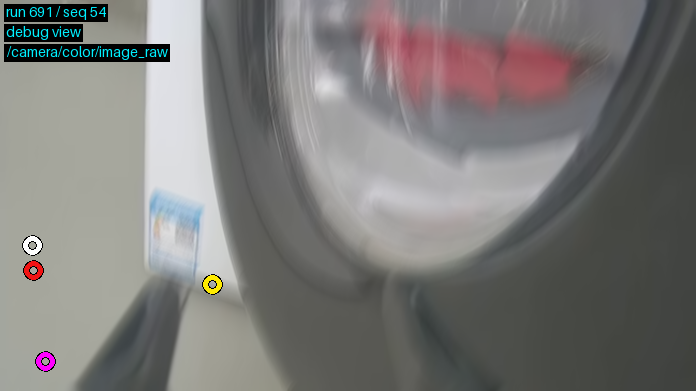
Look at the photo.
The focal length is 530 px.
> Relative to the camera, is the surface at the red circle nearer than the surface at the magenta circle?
No.
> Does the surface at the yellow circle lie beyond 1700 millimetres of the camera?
No.
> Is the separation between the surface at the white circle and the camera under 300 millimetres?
No.
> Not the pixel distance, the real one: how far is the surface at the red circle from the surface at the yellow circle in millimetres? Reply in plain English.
The vector from the surface at the red circle to the surface at the yellow circle has a length of 252 millimetres.
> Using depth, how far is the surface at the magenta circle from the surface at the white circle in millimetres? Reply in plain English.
As the crow flies, the surface at the magenta circle to the surface at the white circle is 213 millimetres.
